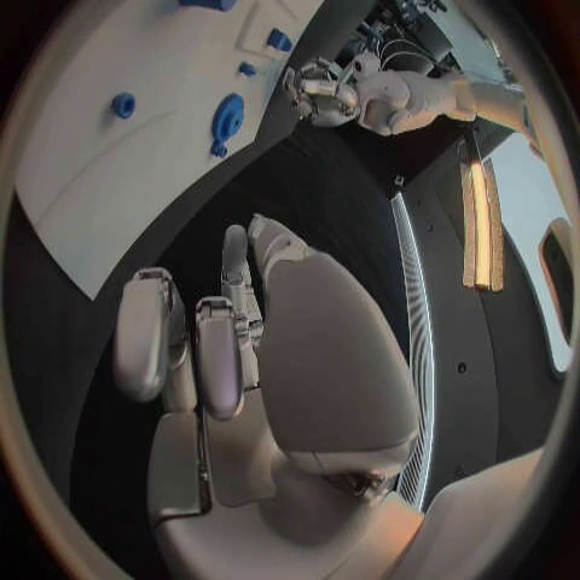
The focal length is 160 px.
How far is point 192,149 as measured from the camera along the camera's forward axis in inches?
6.34

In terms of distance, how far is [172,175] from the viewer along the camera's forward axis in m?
0.15

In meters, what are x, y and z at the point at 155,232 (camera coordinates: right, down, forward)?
(-0.189, -0.067, 0.189)

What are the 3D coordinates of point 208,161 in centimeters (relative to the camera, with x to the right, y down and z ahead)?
(-12.1, -16.4, 21.3)

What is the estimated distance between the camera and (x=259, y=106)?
237 mm

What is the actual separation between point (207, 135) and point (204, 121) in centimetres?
2.5

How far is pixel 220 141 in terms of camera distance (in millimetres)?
194

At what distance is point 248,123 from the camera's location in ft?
0.81

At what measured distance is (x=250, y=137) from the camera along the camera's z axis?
294mm

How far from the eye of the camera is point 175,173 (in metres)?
0.16

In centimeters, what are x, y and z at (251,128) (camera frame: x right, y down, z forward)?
(-6.8, -26.7, 27.2)

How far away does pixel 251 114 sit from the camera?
0.764 ft

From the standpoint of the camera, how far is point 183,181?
0.18 m
